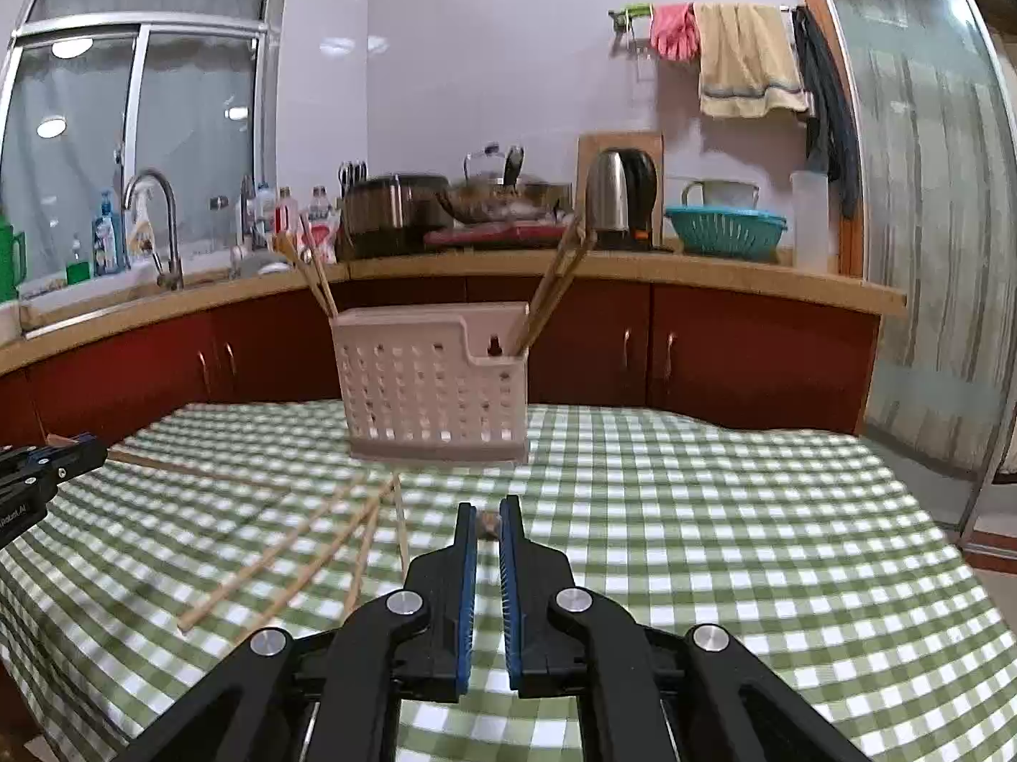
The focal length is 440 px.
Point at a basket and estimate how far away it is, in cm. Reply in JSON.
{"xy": [423, 387], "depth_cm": 40.3}
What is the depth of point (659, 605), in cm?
24.1
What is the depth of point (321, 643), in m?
0.069
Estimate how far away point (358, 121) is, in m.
1.537
